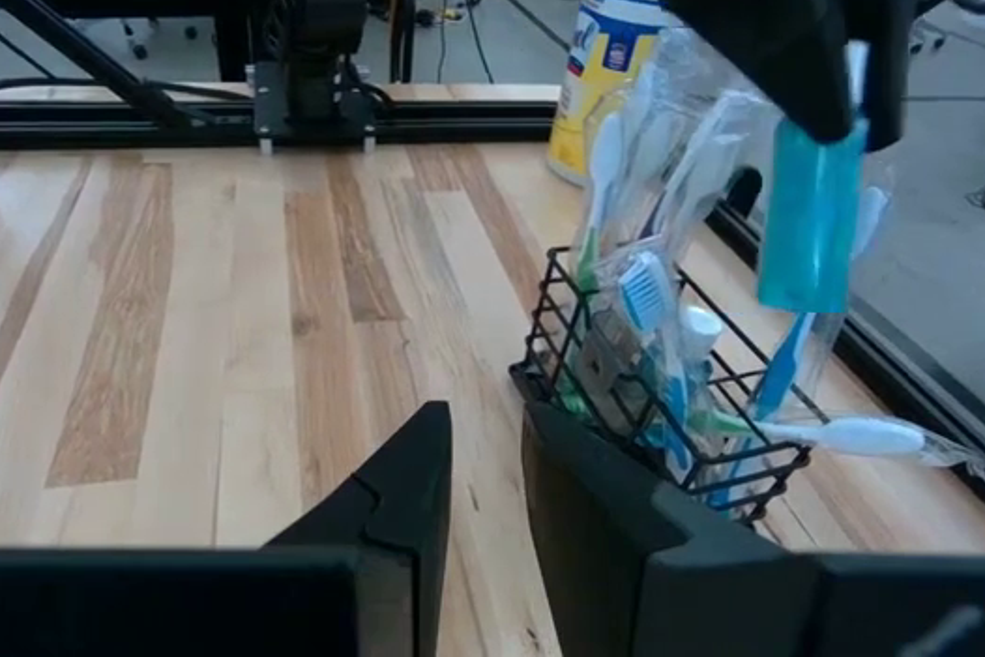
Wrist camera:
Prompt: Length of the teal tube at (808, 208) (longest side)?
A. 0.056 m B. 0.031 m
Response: A. 0.056 m

